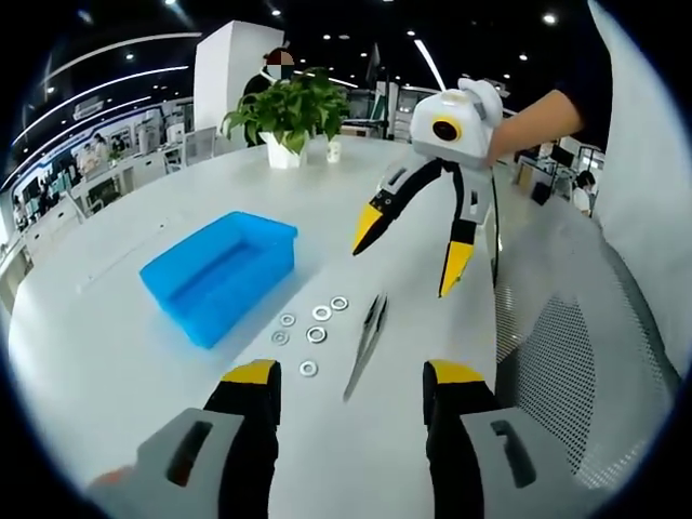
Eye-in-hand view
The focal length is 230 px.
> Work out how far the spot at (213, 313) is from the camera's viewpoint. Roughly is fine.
Somewhere near 7in.
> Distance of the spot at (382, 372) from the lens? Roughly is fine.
It's about 7in away.
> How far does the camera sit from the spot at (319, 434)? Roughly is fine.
The camera is 5in from the spot at (319, 434).
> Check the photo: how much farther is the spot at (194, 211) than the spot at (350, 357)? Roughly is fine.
The spot at (194, 211) sits 9in further back.
